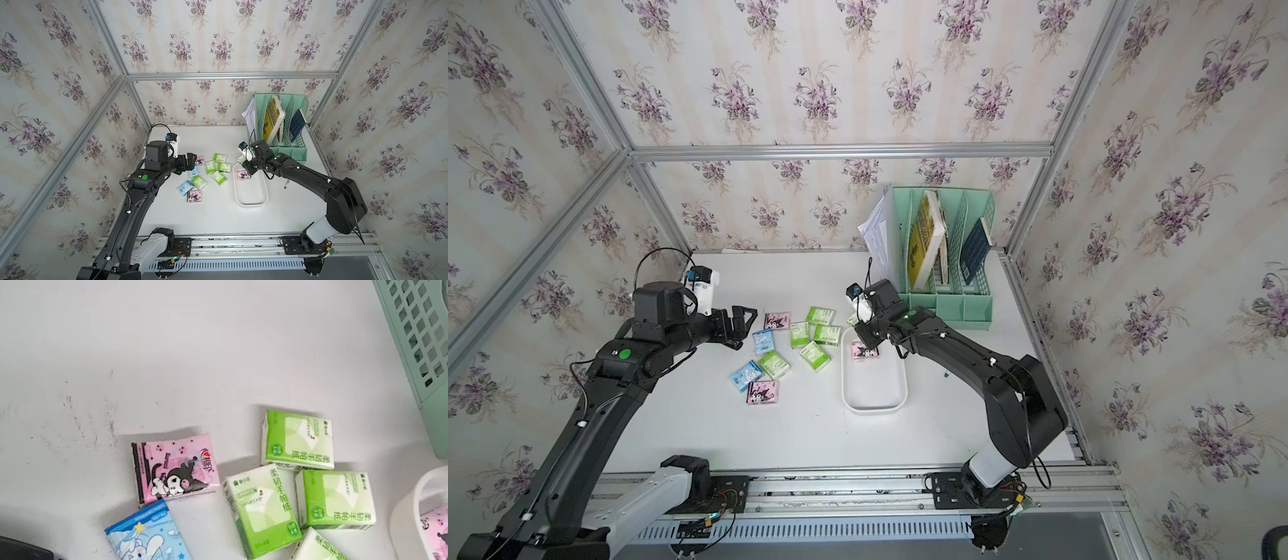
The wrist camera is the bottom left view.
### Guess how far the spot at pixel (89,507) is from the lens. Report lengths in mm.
365

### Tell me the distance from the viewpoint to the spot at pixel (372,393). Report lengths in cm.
47.7

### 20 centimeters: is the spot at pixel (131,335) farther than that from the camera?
Yes

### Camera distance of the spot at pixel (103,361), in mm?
432

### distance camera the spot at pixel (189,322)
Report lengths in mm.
475

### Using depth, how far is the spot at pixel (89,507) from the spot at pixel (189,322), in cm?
22.7

